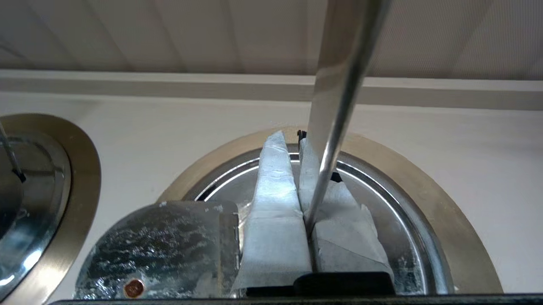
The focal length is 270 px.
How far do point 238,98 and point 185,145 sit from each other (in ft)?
0.29

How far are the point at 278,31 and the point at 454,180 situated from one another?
232 millimetres

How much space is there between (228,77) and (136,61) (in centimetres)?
12.4

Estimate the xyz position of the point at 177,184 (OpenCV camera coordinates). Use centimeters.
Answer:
(-9.6, 3.2, 27.4)

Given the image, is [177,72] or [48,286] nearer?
[48,286]

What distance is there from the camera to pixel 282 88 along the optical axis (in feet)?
1.07

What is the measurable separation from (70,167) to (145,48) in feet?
0.54

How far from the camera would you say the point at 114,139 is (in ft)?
1.08

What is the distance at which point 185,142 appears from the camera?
31.9 cm

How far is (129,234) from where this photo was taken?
207mm

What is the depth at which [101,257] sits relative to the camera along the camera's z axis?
0.19 m

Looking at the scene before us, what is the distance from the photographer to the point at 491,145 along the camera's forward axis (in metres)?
0.28

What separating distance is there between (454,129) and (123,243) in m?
0.34

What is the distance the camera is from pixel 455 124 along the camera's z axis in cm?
29.8

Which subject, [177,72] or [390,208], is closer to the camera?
[390,208]

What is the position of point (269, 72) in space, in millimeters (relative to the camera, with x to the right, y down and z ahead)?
(-4, -99, 335)

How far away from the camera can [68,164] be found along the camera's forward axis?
1.013ft

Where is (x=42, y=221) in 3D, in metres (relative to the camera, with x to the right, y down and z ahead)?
(-0.232, 0.069, 0.271)

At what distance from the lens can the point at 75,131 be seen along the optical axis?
1.114ft

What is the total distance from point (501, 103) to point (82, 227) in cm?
45.7
